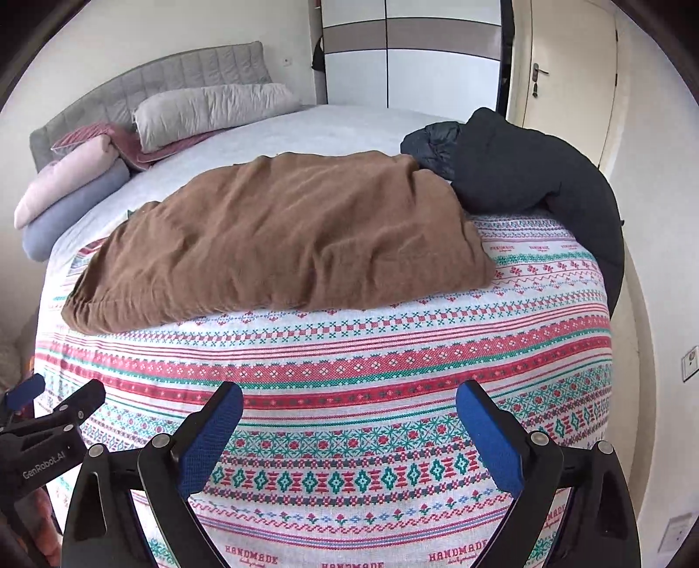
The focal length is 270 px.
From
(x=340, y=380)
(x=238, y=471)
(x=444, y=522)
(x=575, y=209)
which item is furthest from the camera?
(x=575, y=209)

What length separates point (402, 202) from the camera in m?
0.321

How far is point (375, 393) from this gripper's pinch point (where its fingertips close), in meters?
0.088

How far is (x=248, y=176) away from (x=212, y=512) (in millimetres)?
435

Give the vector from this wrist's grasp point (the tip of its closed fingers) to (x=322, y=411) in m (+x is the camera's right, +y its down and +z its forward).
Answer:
(-0.025, 0.047, 0.073)

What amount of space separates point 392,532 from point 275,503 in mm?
84

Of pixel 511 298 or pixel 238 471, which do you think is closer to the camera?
pixel 238 471

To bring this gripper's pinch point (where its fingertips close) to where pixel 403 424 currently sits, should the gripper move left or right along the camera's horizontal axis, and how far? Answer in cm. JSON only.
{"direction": "right", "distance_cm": 3.8}

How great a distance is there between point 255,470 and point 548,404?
246mm

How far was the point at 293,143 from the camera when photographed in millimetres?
738

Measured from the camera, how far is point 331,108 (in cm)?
122.7

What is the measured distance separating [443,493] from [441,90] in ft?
7.361

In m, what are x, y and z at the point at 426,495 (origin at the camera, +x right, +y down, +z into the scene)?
(0.052, 0.131, 0.148)

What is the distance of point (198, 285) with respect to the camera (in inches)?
9.43

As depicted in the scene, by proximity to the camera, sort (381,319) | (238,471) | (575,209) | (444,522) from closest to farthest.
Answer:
1. (444,522)
2. (238,471)
3. (381,319)
4. (575,209)

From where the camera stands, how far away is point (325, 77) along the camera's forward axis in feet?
6.106

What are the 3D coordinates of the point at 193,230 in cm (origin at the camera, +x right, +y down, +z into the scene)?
(-20.7, -9.9, 30.0)

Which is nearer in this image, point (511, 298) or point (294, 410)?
point (294, 410)

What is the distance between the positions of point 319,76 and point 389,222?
2.620m

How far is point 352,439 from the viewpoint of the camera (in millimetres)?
184

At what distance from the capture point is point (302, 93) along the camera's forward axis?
187.9cm

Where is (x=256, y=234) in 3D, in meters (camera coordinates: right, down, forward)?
(-0.099, -0.074, 0.262)

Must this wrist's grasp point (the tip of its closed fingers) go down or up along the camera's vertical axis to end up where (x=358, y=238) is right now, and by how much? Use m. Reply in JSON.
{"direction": "up", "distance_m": 0.101}

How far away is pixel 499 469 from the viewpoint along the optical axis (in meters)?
0.069

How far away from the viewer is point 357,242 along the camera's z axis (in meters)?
0.248

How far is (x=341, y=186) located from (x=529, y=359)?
0.983ft

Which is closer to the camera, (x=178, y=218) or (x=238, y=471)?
(x=238, y=471)
